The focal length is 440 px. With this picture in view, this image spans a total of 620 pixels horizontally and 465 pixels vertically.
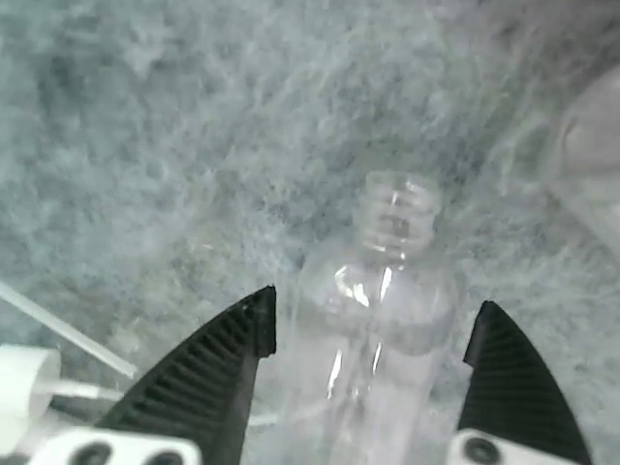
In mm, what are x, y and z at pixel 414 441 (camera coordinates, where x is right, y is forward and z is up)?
(38, 175, -83)

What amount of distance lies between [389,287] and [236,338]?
5.3 cm

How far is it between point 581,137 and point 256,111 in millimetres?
86

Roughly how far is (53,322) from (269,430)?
0.09 meters

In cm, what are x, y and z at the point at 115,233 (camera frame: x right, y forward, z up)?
(-6.0, 13.0, 0.0)

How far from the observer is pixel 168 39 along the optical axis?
0.10m

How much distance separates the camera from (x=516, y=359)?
10.0 cm

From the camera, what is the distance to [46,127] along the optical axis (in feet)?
0.37

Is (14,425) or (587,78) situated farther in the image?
(14,425)

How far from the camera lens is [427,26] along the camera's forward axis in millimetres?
102

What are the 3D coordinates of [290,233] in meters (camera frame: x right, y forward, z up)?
(-0.009, 0.131, 0.000)

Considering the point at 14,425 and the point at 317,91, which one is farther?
the point at 14,425

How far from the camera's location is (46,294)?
140 mm

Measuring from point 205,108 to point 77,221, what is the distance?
0.05m

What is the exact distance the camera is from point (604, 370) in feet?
0.53

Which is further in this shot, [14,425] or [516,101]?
[14,425]

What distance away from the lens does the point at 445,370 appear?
15.9 centimetres

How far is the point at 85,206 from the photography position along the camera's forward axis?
12.5 centimetres

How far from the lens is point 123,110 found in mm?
112

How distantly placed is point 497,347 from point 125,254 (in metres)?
0.11

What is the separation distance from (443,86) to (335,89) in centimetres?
2.7
